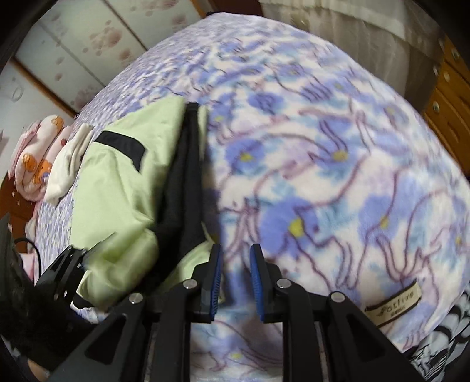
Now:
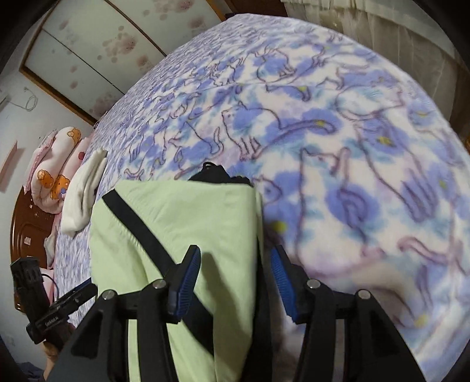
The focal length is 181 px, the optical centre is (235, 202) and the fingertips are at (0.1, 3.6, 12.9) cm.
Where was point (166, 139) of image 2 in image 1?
[149, 100]
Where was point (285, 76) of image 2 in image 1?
[236, 53]
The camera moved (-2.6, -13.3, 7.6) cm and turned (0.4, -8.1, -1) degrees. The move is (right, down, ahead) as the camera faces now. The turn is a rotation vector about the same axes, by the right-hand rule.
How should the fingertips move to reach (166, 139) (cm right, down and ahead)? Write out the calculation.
Match in image 1: (149, 100)
Lens distortion: too large to triangulate
Depth by eye: about 30.5 cm
Right of the camera: about -12.9 cm
Down from the camera: about -11.7 cm
Offset = (right, down, depth) - fingertips = (-12.9, -11.7, 30.5) - (0.1, 3.6, 12.9) = (-13.0, -15.3, 17.6) cm
Between the fingers? no
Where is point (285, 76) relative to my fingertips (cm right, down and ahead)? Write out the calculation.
Match in image 1: (236, 53)
Lens distortion: too large to triangulate
Depth by eye: about 21.3 cm
Right of the camera: about 7.3 cm
Down from the camera: about -18.6 cm
Offset = (right, down, depth) - fingertips = (7.3, -18.6, 21.3) - (0.1, 3.6, 12.9) = (7.2, -22.2, 8.4) cm
Between the fingers? no
